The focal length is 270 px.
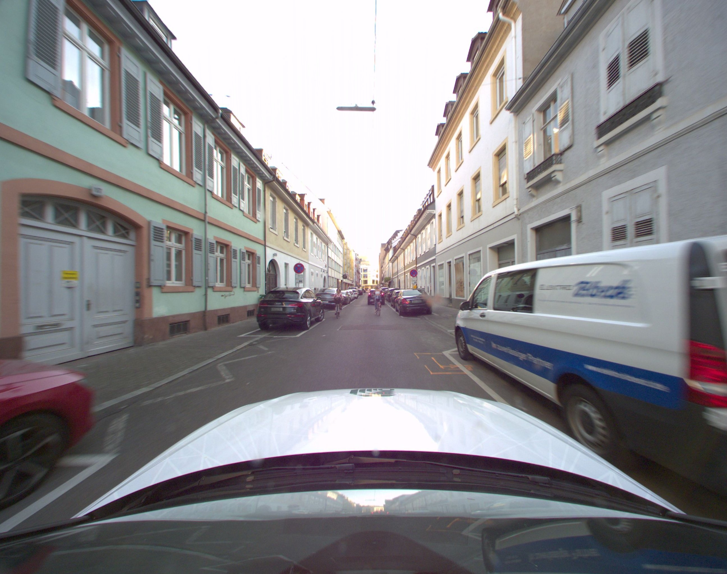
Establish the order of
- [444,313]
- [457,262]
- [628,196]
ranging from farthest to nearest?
1. [457,262]
2. [444,313]
3. [628,196]

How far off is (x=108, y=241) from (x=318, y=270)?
24933mm

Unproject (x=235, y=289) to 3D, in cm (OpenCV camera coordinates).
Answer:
(-595, 18, 1213)

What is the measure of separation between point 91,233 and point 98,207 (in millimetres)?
606

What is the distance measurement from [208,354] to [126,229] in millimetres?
4180

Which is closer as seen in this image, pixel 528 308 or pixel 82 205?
pixel 528 308

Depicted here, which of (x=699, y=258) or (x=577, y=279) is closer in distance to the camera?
(x=699, y=258)

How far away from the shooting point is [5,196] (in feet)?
14.7

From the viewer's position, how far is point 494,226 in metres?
12.0

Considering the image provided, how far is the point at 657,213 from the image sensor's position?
17.2 feet

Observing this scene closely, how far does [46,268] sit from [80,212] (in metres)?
2.83

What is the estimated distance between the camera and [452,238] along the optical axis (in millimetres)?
18177

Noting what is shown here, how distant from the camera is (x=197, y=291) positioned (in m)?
9.44

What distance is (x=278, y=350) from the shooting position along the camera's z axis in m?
6.90

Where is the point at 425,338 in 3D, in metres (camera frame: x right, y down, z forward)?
(1.71, 1.59, 8.19)

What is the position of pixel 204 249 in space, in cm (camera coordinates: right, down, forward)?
(-589, -130, 978)

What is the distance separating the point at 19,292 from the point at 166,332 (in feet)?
11.6

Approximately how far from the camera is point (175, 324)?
8336mm

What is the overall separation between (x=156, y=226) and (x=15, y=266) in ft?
10.8

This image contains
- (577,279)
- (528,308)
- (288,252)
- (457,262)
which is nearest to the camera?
(577,279)

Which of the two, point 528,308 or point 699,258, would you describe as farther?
point 528,308

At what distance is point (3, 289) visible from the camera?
4450mm

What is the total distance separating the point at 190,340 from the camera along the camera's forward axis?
8.10 meters
